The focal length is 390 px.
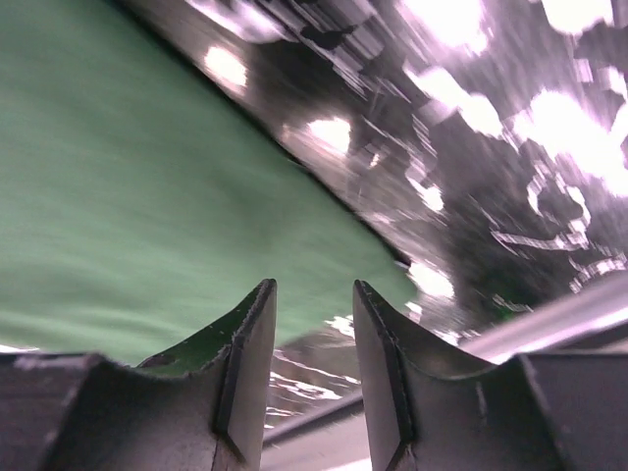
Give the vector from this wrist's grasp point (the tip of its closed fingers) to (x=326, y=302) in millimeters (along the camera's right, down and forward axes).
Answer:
(6, 13, 51)

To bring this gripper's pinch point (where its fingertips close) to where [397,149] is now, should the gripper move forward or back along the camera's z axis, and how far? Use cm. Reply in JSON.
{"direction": "back", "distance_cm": 2.0}

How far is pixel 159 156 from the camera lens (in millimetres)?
131

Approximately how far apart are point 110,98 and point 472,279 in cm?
16.6

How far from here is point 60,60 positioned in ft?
0.348

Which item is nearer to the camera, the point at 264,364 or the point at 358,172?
the point at 264,364

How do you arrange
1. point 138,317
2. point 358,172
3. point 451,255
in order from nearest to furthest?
point 358,172, point 451,255, point 138,317

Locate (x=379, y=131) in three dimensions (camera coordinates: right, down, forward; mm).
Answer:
(20, -35, 124)

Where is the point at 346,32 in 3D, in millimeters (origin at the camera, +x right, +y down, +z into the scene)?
(8, -55, 101)

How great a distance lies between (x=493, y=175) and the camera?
0.137m

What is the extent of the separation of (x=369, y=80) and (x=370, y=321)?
0.068 metres

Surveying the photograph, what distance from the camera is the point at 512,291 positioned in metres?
0.193

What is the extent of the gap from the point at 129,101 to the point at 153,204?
4.3 cm

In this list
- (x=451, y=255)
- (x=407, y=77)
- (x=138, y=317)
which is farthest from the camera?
(x=138, y=317)

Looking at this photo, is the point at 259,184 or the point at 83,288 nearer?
the point at 259,184

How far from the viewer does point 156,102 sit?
0.380 feet

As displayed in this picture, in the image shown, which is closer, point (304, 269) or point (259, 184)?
point (259, 184)

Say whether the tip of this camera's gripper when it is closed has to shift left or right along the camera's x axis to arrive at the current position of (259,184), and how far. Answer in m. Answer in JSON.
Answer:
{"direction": "left", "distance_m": 0.020}

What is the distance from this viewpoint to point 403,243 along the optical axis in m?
0.165

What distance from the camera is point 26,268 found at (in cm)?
17.8

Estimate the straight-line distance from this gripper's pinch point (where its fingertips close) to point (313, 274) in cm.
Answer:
3.3

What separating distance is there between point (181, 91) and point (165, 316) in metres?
0.137

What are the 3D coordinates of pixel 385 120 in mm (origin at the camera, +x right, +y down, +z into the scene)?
(21, -38, 121)

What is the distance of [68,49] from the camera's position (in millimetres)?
104

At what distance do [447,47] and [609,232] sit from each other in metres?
0.115

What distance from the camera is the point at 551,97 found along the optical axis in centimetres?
11.5

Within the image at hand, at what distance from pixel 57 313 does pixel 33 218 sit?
0.081 m
